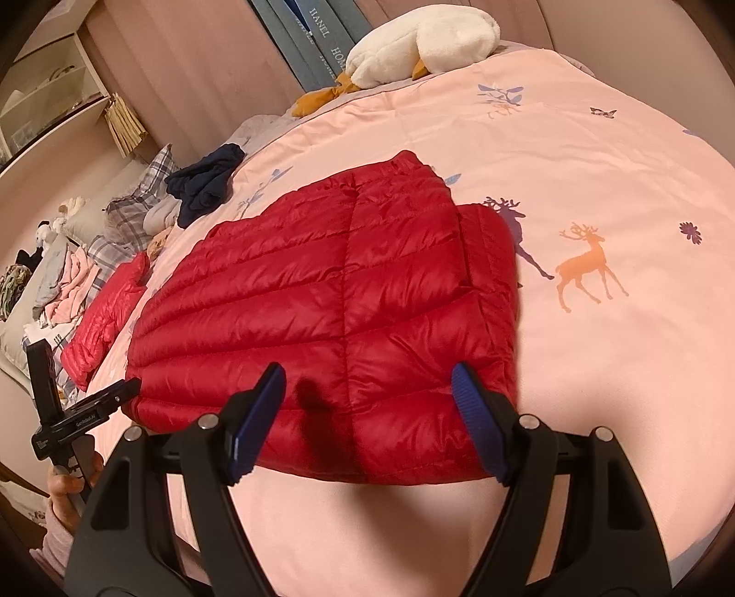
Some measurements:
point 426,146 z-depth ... 379 millimeters
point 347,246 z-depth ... 166 millimeters
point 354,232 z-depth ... 172 millimeters
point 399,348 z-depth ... 123 millimeters
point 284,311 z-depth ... 150 millimeters
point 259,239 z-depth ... 198 millimeters
